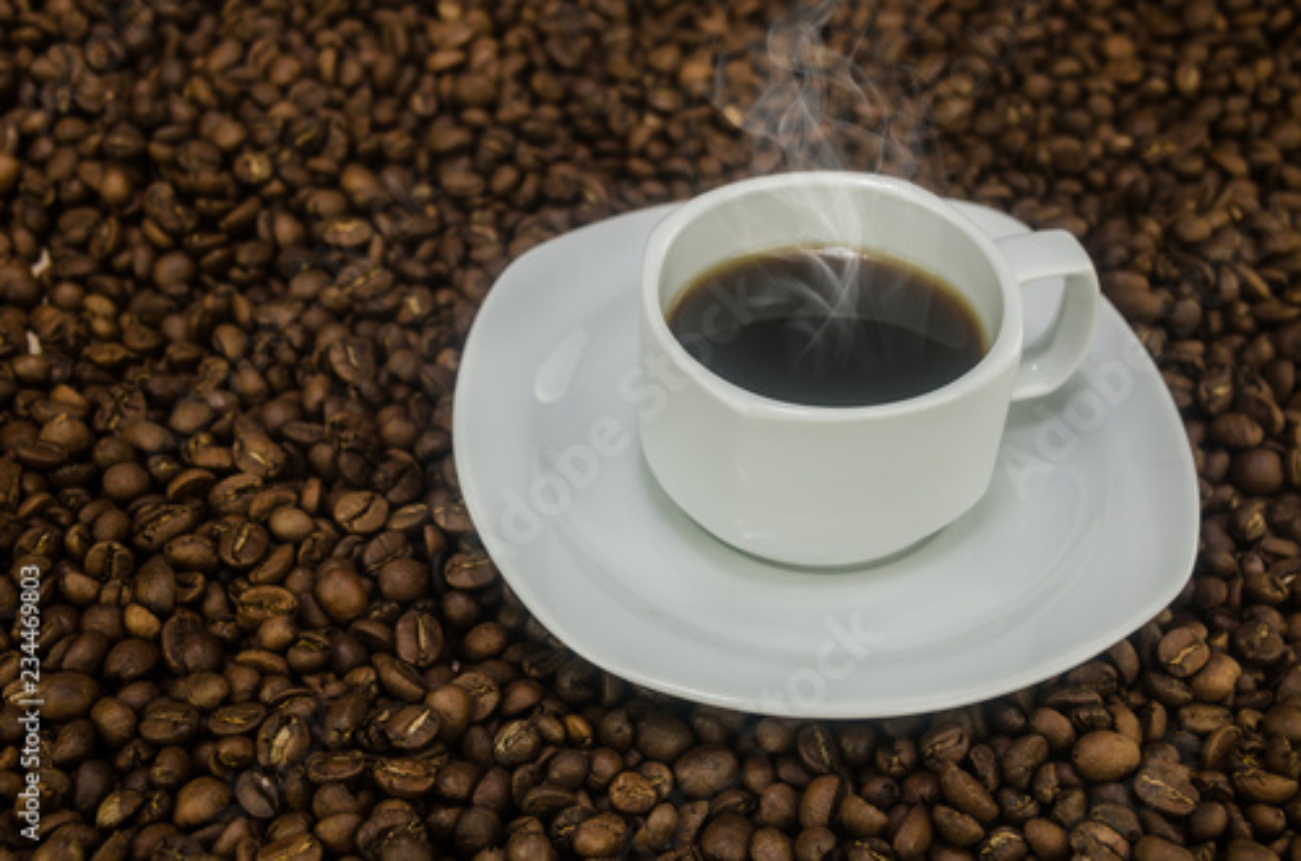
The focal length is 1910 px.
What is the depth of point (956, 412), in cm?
34.7
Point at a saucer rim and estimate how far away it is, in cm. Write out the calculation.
Location: (828, 706)
Opposite edges: (459, 466), (1156, 612)
Apparent size = √((1156 - 459)² + (612 - 466)²) = 712 px
Real size ≈ 13.2 cm
Distance = focal length × real size / apparent size = 1910 × 13.2 / 712 = 35.4 cm
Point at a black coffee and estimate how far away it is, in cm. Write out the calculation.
Location: (828, 326)
Opposite edges: (670, 316), (984, 339)
Apparent size = √((984 - 670)² + (339 - 316)²) = 315 px
Real size ≈ 6.5 cm
Distance = focal length × real size / apparent size = 1910 × 6.5 / 315 = 39.4 cm
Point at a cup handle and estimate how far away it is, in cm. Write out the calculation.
Location: (1070, 310)
Opposite edges: (1052, 391), (1055, 230)
Apparent size = √((1055 - 1052)² + (391 - 230)²) = 161 px
Real size ≈ 3.2 cm
Distance = focal length × real size / apparent size = 1910 × 3.2 / 161 = 38.0 cm
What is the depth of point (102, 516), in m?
0.425
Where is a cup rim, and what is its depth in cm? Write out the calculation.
Location: (815, 412)
Opposite edges: (643, 277), (1021, 326)
Apparent size = √((1021 - 643)² + (326 - 277)²) = 381 px
Real size ≈ 7.0 cm
Distance = focal length × real size / apparent size = 1910 × 7.0 / 381 = 35.1 cm
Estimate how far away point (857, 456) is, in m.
0.348
